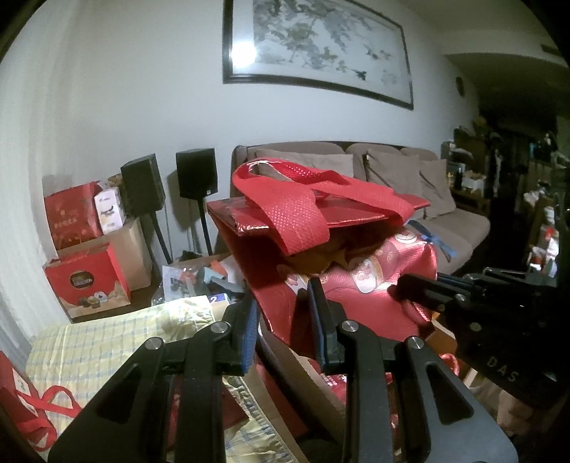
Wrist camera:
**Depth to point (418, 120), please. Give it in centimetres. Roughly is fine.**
about 163 centimetres

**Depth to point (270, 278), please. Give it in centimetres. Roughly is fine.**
about 13 centimetres

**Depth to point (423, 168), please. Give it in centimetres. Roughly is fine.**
about 140 centimetres

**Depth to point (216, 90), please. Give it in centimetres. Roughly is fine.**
about 98 centimetres

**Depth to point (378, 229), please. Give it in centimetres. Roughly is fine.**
about 17 centimetres

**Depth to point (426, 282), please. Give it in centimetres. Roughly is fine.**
about 13 centimetres

